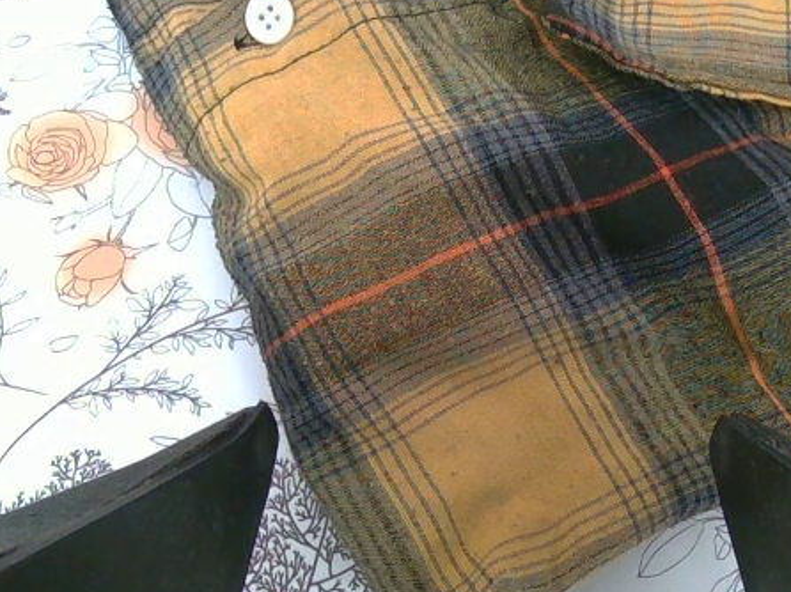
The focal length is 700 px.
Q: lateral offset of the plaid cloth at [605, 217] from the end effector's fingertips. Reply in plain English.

I'd say 1.0 in to the right.

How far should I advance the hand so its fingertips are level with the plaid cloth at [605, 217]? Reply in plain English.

1.6 in or so.

